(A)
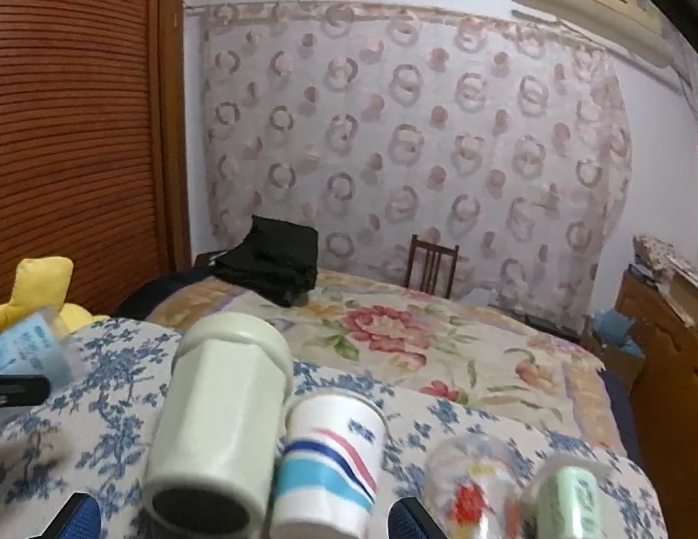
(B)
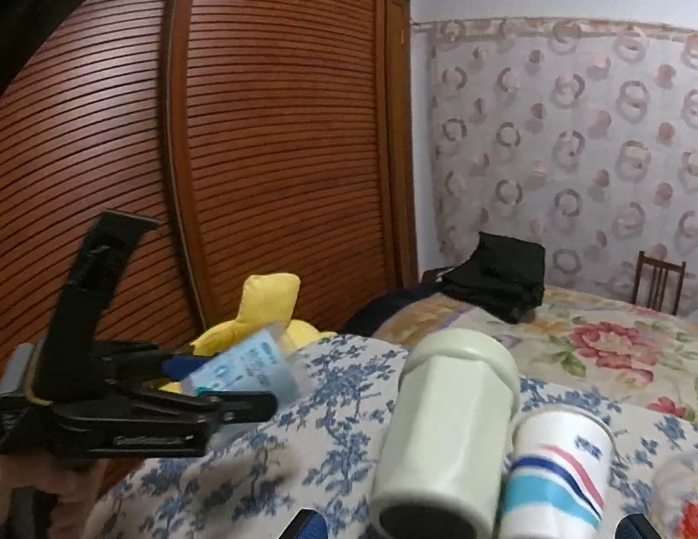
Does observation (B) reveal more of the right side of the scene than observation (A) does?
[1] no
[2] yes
[1]
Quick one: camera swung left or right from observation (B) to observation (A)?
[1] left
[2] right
[2]
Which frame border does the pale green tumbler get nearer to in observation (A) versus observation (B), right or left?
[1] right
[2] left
[2]
